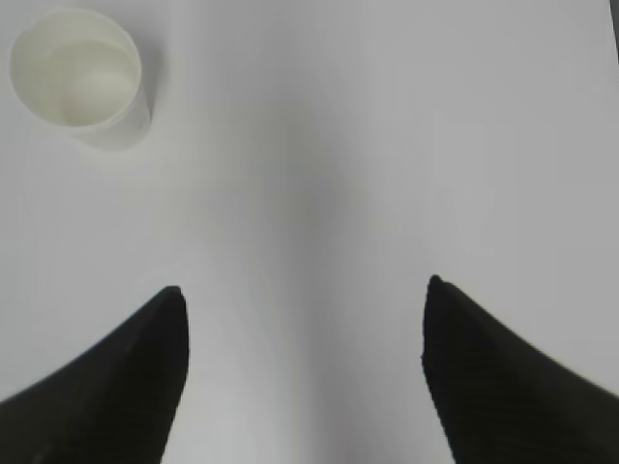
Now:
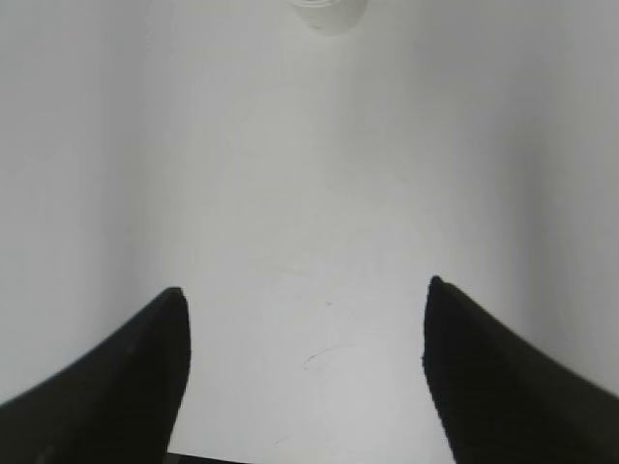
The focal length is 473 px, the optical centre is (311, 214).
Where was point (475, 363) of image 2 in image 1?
on the gripper
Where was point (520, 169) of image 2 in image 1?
[316, 295]
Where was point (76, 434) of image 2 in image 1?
on the gripper
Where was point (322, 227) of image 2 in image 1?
hidden
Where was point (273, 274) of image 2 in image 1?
hidden
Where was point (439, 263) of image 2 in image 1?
[243, 404]
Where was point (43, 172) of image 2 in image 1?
out of view
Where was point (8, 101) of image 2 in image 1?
out of view
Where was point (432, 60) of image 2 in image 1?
[224, 188]
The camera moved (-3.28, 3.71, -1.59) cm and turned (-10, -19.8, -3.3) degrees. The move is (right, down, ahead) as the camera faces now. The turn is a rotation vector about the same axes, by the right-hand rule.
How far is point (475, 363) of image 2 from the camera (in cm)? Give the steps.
Match in image 1: it moves with the camera, so can't triangulate
Depth by eye ~ 9.5 cm
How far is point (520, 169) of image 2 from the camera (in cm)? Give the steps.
Match in image 1: (316, 295)
Lens distortion: small
With the camera's turn undone = (316, 295) rotated by (10, 19.8, 3.3) degrees = (483, 218)
Disparity in y = 218 - 169 = 49 px
Pixels from centre = 218 - 214 = 4 px
Depth = (focal length * move down - pixels from centre * move ahead) / disparity = (473 * 3.71 - 4 * (-1.59)) / 49 = (1754.83 - (-6.36)) / 49 = 1761.19 / 49 = 35.9 cm
